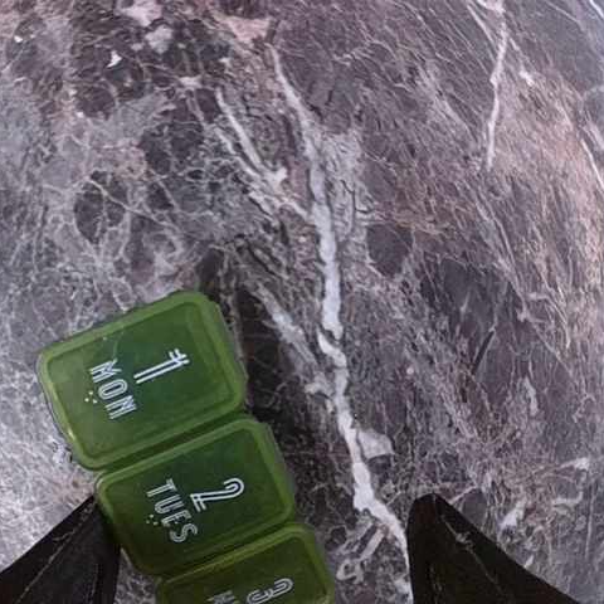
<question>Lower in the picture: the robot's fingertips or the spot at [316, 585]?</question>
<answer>the spot at [316, 585]</answer>
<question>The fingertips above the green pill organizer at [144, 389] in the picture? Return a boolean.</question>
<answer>false</answer>
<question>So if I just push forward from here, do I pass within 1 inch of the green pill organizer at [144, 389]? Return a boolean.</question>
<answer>false</answer>
